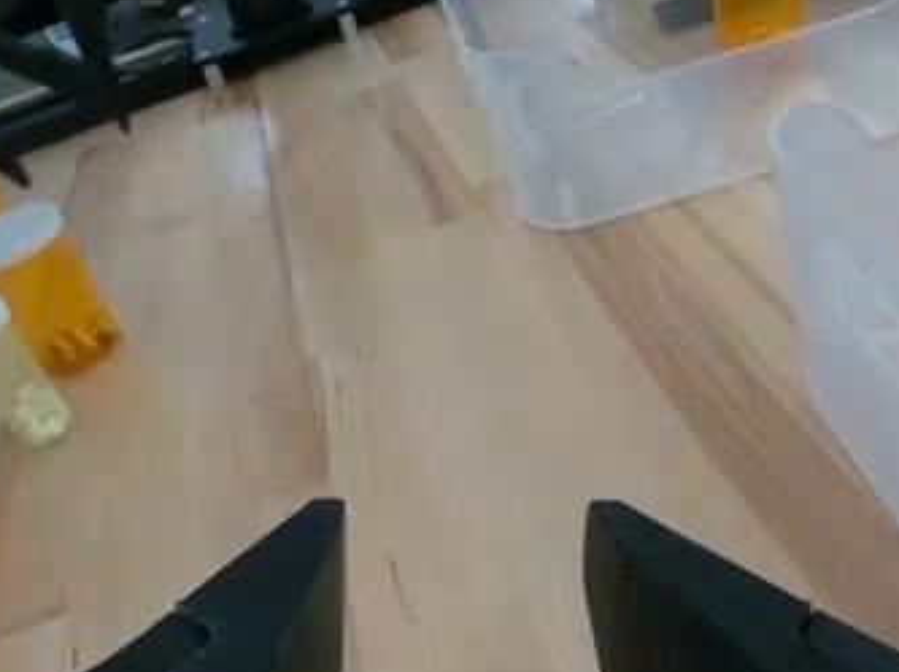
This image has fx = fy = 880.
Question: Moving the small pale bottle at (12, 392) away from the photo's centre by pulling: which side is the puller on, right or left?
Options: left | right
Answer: left

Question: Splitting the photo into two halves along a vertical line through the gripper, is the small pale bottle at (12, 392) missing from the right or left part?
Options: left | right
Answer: right

